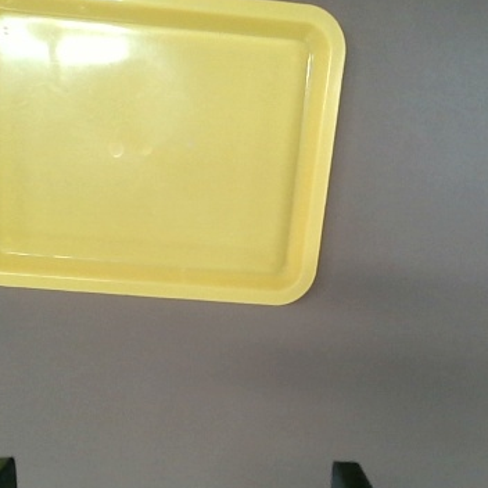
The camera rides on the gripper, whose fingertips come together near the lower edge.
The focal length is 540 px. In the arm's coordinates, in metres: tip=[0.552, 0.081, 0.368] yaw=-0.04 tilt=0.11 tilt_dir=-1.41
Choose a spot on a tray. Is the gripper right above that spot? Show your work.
Tray: pixel (144, 131)
Spot straight below the gripper: (191, 255)
Offset right in the picture ≈ -0.040 m
Offset up in the picture ≈ 0.118 m
Picture right, in the arm's axes = (cos(yaw), sin(yaw)) = (cos(-0.04), sin(-0.04)) = (0.999, -0.040)
Picture up, in the arm's axes = (-sin(yaw), cos(yaw)) = (0.040, 0.999)
Move = offset right × picture right + offset up × picture up = -0.040 × (0.999, -0.040) + 0.118 × (0.040, 0.999) = (-0.035, 0.119) m
New position = tip + move = (0.552, 0.081) + (-0.035, 0.119) = (0.517, 0.200) m
Distance to move = √((-0.035)² + 0.119²) = 0.124 m
Lined up (within 0.02 m)? 0.124 ≥ 0.02, so no
